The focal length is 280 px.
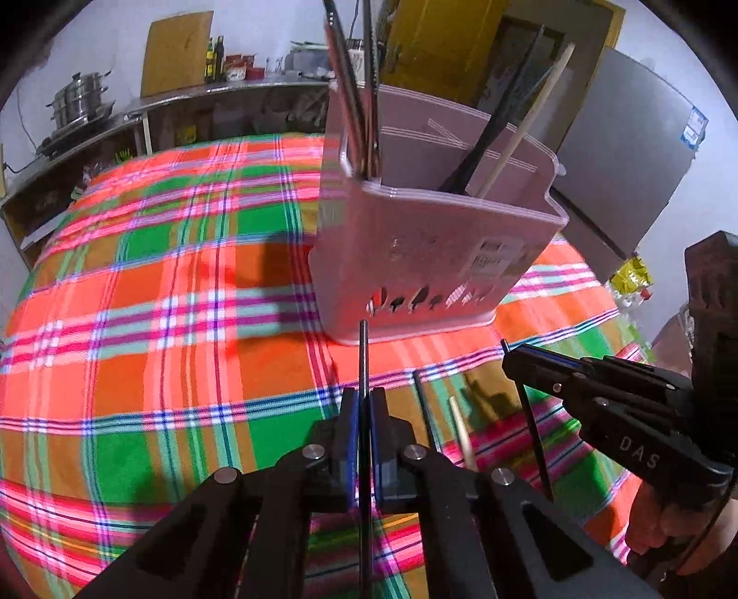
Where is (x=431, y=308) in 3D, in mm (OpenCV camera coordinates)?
(43, -9, 186)

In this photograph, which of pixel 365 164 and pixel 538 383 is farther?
pixel 538 383

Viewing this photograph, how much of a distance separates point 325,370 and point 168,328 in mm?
111

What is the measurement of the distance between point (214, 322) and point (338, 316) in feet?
0.272

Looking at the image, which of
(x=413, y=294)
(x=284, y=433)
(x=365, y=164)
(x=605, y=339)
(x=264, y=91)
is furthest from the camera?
(x=264, y=91)

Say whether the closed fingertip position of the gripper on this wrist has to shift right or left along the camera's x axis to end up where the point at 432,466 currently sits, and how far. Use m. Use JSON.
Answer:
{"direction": "right", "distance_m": 0.019}

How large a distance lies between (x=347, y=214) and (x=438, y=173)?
0.223 feet

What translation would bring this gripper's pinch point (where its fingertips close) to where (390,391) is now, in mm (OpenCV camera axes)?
(15, 8, 40)

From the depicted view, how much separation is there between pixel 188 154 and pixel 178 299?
1.095 ft

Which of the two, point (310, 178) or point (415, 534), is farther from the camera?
point (310, 178)

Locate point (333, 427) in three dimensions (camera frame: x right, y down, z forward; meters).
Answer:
(-0.011, 0.037, 0.094)

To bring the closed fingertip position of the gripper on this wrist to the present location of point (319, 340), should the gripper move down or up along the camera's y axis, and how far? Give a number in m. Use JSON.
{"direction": "up", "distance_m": 0.023}

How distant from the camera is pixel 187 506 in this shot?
5.0 cm

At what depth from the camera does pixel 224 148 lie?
1.145ft

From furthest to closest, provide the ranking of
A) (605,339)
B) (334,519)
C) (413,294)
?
(605,339) → (413,294) → (334,519)

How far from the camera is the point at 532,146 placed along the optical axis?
15.3cm

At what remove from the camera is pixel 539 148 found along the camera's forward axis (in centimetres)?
14.8

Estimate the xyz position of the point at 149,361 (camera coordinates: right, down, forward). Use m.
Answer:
(-0.136, 0.025, 0.139)

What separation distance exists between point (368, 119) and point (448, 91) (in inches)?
75.55

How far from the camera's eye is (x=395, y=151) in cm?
12.8

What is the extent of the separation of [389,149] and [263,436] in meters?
0.166

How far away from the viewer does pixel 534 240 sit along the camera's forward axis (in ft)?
0.484

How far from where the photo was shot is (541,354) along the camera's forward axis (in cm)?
13.9

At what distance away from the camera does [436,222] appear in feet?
0.391

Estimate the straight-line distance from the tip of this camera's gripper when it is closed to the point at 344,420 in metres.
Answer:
0.035

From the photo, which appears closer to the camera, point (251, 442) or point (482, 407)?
point (251, 442)

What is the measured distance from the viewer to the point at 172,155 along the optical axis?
32.0cm
